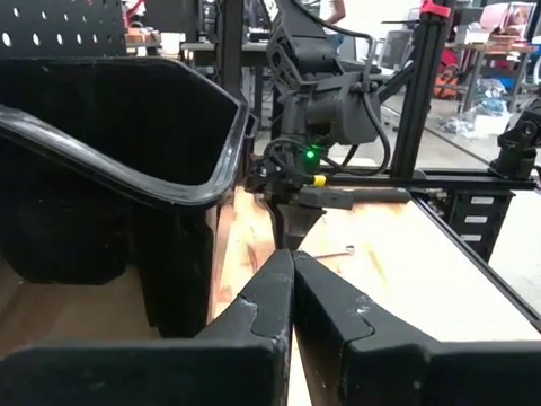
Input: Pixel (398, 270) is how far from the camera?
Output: approximately 49.1 cm
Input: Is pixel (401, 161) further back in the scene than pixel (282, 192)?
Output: yes
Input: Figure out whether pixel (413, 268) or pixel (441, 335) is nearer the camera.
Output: pixel (441, 335)
